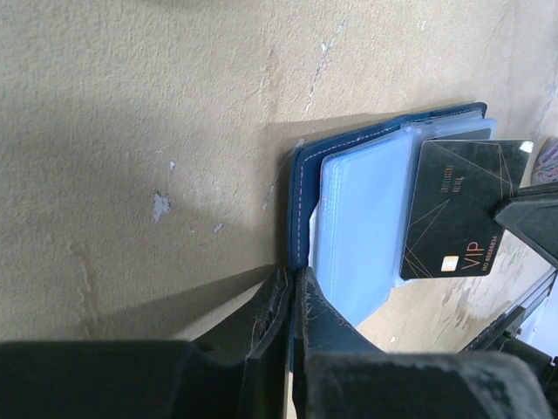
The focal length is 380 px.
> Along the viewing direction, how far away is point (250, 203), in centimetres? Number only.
13.6
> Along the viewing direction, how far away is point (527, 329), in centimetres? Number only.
63.5
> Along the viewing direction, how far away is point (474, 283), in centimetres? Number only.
34.9
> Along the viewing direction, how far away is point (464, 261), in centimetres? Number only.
20.2
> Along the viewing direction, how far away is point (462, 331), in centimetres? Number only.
37.9
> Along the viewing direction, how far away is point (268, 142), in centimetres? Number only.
13.1
